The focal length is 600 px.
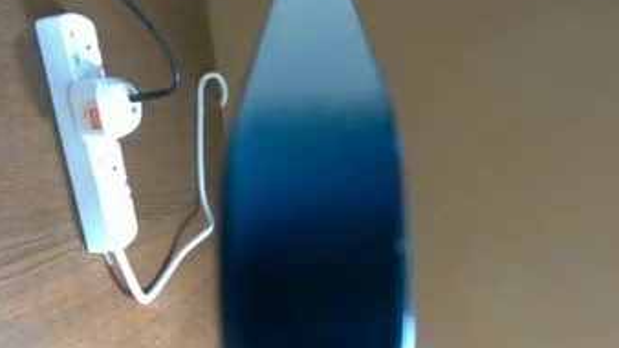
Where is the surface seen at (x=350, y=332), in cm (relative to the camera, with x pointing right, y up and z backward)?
(0.4, -1.4, -5.3)

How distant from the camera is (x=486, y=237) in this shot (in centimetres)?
89.8

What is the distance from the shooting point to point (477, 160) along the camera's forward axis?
894mm

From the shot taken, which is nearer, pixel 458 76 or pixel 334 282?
pixel 334 282

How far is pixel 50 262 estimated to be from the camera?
47.5cm

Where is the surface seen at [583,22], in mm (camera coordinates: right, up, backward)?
(393, 216, -859)

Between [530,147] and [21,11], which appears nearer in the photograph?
[21,11]

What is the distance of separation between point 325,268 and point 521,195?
2.920ft

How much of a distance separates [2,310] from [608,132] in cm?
80.2

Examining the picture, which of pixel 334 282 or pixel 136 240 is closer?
pixel 334 282

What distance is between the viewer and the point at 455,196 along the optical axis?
0.90 m

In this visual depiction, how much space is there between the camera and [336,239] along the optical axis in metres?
0.05

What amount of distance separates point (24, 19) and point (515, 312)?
2.499 ft

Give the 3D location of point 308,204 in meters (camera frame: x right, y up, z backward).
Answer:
(0.000, -0.003, -0.055)

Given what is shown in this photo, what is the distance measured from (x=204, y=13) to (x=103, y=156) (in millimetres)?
466

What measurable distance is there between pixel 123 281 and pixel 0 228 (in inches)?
7.02

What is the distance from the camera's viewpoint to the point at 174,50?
31.28 inches

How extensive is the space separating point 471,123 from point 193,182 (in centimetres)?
41.8

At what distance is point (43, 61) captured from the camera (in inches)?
19.81

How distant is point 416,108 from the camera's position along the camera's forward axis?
907 mm

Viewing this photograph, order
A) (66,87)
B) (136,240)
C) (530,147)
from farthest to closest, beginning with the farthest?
(530,147)
(136,240)
(66,87)

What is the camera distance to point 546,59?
2.854 feet

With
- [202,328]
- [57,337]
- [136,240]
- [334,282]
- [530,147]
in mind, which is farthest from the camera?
[530,147]
